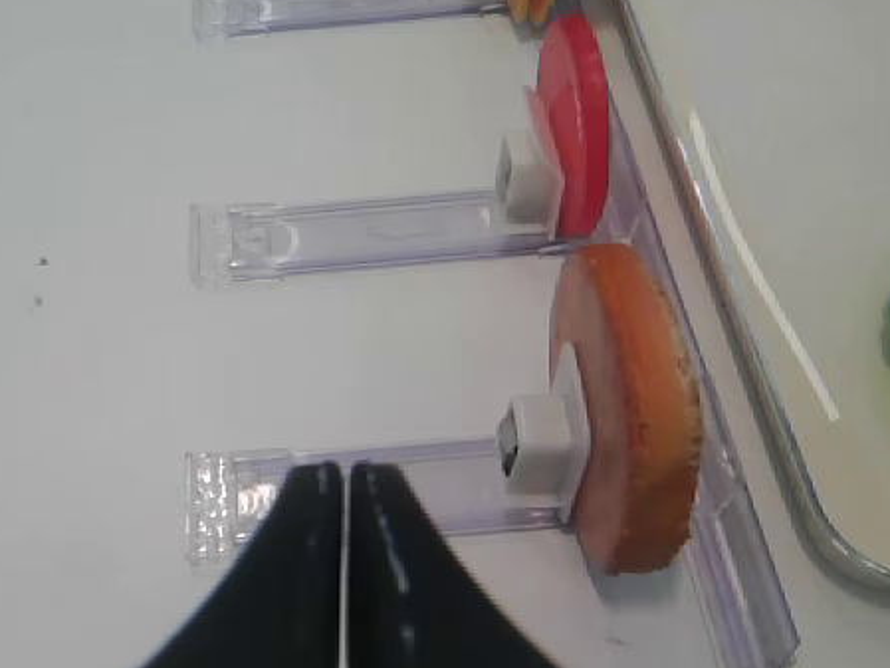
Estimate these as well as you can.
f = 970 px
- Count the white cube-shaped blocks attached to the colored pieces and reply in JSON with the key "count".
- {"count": 2}
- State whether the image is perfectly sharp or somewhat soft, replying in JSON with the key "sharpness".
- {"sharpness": "somewhat soft"}
- Left or right of the claw is the racked bun at [631, 407]? Answer in a sentence.
- Relative to the gripper, the racked bun at [631, 407] is on the right.
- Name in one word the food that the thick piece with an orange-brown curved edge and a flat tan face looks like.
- Bun
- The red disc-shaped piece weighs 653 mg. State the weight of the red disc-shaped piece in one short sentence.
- The red disc-shaped piece weighs 653 mg.
